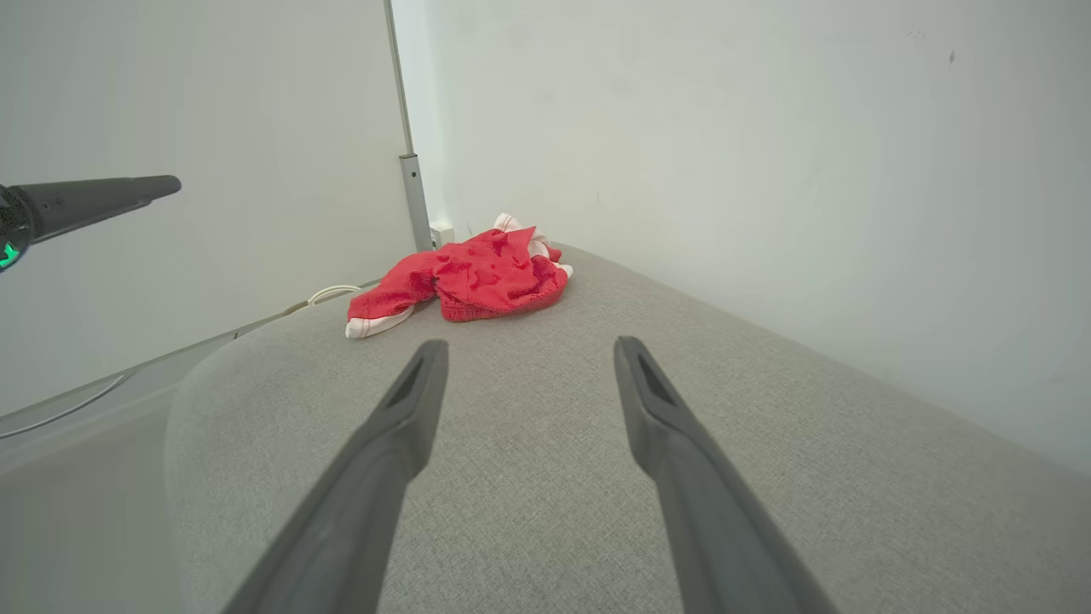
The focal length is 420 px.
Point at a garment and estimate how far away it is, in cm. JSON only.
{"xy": [494, 275], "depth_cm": 42.5}
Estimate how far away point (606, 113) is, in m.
0.643
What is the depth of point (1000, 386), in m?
0.389
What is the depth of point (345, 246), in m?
1.015
